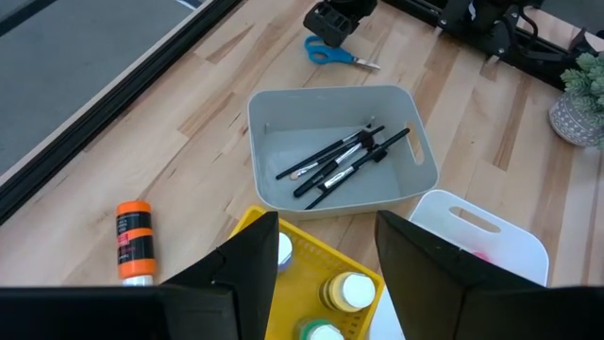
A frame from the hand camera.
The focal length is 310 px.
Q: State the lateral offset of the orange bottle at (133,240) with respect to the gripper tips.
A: left: 18.2 centimetres
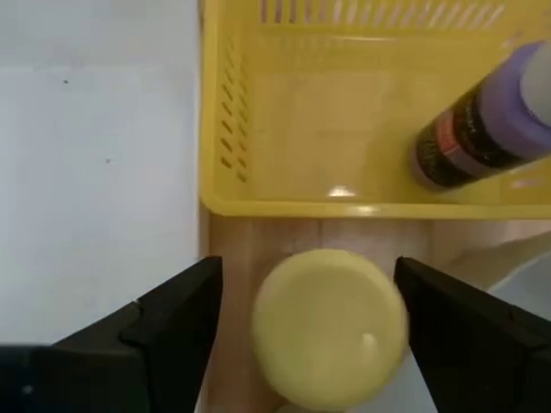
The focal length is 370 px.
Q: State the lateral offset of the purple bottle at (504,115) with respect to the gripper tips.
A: right: 5.8 centimetres
